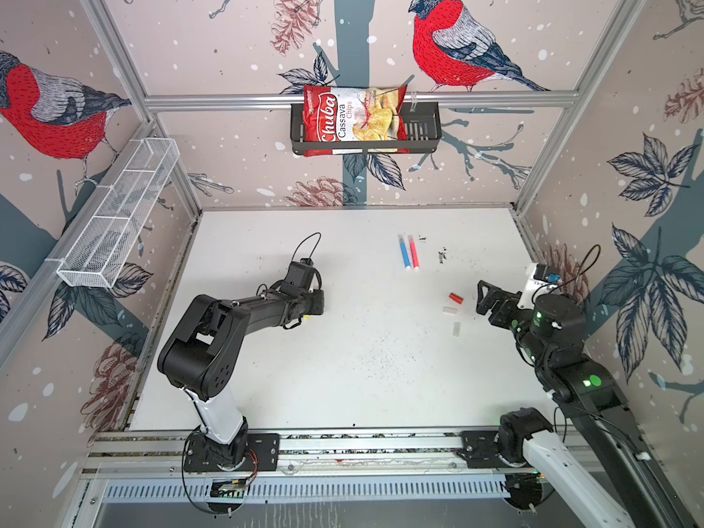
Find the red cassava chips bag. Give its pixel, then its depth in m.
(332, 113), 0.888 m
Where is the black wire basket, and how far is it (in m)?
(423, 121), 0.961 m
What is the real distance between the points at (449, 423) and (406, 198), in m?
0.740
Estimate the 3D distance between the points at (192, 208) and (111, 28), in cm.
58.5
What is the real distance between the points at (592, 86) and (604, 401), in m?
0.810
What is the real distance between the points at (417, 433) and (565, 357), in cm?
40.4
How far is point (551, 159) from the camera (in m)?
1.091
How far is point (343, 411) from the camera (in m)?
0.812
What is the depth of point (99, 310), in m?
0.797
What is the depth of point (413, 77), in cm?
93.1
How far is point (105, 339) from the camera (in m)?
0.826
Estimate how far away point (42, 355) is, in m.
0.647
